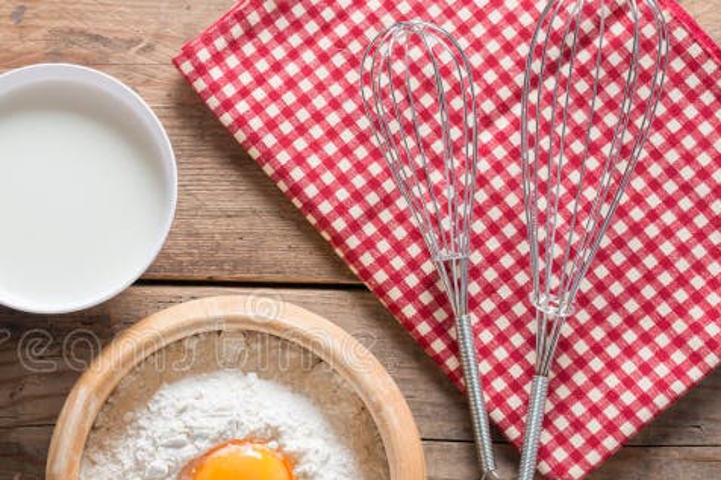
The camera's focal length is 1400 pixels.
Operator: Tell me the distance from the viewpoint to the white ceramic bowl @ x=35, y=224. Report lengths in m.
Robot: 0.617 m
Operator: What distance is pixel x=533, y=212 from the camera at? Report lengths in m.
Robot: 0.641 m
Operator: From the white ceramic bowl @ x=35, y=224, how far is pixel x=190, y=49? Report lengths in m.
Robot: 0.119 m
